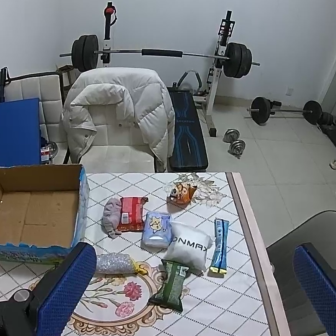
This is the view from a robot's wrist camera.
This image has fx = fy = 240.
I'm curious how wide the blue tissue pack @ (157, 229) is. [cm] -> roughly 7.6 cm
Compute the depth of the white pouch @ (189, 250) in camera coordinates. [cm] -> roughly 58.4 cm
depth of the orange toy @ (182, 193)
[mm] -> roughly 707 mm
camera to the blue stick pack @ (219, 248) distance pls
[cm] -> roughly 63.2 cm
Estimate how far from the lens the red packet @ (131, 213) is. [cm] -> roughly 64.8 cm
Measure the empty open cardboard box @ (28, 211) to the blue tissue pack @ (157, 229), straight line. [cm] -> roughly 42.1 cm
